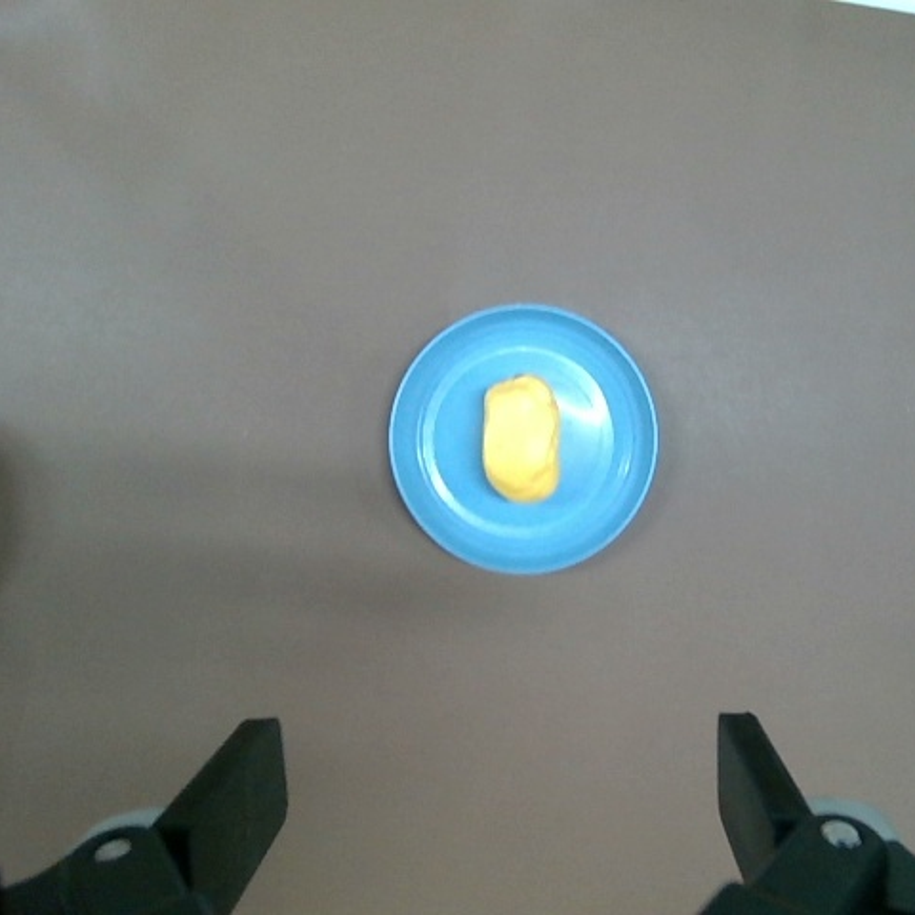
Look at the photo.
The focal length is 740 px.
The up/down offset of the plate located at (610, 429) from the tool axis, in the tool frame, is 3.7cm up.
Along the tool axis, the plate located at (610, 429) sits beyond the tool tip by 40.4cm.
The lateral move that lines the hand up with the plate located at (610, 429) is 6.1cm right.
